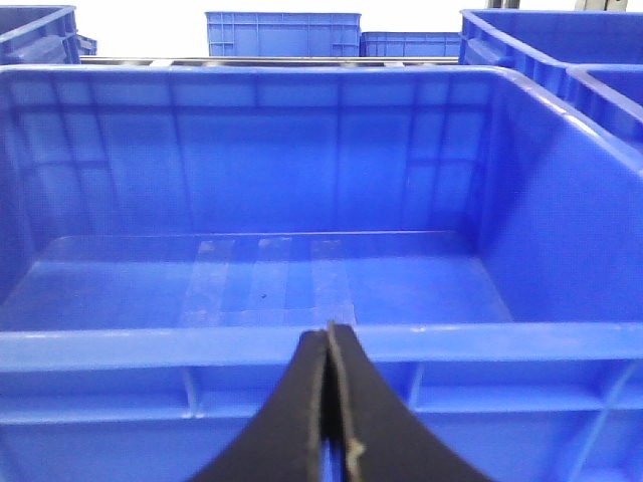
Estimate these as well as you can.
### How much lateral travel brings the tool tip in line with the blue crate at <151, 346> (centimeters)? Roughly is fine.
I'd say 5 centimeters left.

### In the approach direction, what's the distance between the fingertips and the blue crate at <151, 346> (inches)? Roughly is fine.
Approximately 1 inch.

